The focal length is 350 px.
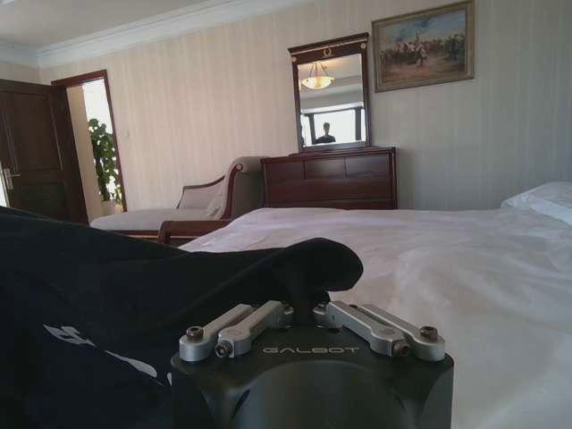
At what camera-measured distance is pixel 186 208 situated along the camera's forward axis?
3891mm

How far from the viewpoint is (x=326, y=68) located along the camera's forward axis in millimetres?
3243

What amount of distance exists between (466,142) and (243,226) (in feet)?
8.308

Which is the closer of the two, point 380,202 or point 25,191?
point 380,202

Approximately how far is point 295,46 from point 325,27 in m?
0.326

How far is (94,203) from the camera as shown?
4.963 meters

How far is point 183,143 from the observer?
3983 mm

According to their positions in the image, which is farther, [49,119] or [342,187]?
[49,119]

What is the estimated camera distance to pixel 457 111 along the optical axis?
9.750ft

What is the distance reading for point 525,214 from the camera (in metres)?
1.114

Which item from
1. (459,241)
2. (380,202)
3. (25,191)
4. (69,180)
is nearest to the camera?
(459,241)

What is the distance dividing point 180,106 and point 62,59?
1858 mm

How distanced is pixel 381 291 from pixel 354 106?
115.81 inches

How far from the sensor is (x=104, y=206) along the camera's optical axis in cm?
511.3

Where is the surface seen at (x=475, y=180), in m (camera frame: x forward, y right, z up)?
(3.010, 1.682, 0.324)

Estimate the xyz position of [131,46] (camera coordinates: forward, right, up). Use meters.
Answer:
(3.999, -1.727, 1.968)

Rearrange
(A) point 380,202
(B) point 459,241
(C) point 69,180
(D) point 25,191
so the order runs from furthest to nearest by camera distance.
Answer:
(C) point 69,180 > (D) point 25,191 > (A) point 380,202 > (B) point 459,241

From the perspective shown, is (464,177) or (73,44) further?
(73,44)

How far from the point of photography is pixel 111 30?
13.151 feet

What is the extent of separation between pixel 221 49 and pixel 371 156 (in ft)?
6.634

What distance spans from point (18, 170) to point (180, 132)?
2.009 meters

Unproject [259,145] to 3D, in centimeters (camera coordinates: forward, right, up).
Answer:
(366.4, -23.1, 75.6)

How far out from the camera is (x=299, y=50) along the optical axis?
3.270 m
